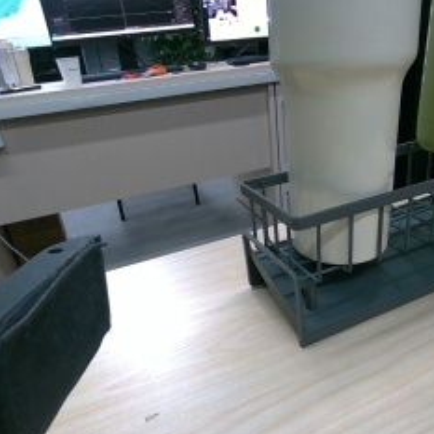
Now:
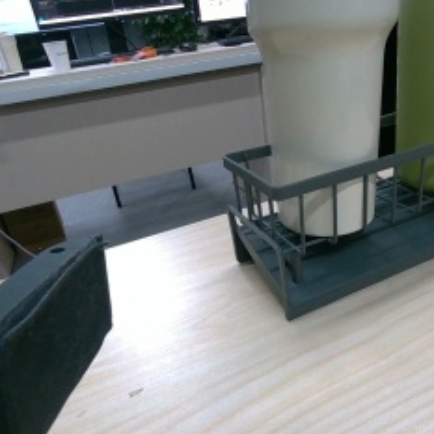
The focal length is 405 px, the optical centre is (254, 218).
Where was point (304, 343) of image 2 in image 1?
[318, 371]
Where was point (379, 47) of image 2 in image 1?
[397, 85]
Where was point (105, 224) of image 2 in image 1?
[108, 237]
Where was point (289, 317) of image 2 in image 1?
[303, 344]
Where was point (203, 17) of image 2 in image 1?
[213, 37]
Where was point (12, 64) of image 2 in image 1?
[24, 78]
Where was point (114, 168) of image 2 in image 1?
[119, 182]
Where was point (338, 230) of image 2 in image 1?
[353, 258]
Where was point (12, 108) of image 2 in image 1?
[22, 121]
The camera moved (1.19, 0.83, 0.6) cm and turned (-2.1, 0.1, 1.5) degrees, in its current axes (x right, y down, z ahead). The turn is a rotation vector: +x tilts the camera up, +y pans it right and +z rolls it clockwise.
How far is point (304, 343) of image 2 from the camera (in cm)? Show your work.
Match in image 1: (318, 371)
Lens distortion: small
With the camera's turn undone = (318, 371) rotated by (2.1, -0.1, -1.5) degrees = (320, 353)
Disparity in x = 320 - 304 = 16 px
Pixels from centre = 320 - 254 = 66 px
Depth = (focal length · move right - pixels from centre · move ahead) / disparity = (405 · 1.19 - 66 · 0.6) / 16 = (481.95 - 39.6) / 16 = 442.35 / 16 = 27.6 cm
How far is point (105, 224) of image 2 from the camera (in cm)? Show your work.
Match in image 1: (108, 237)
Lens distortion: small
With the camera's turn undone = (108, 237) rotated by (2.1, -0.1, -1.5) degrees = (108, 226)
Disparity in x = 108 - 105 = 3 px, too small to triangulate
Estimated depth ≈ 199.6 cm
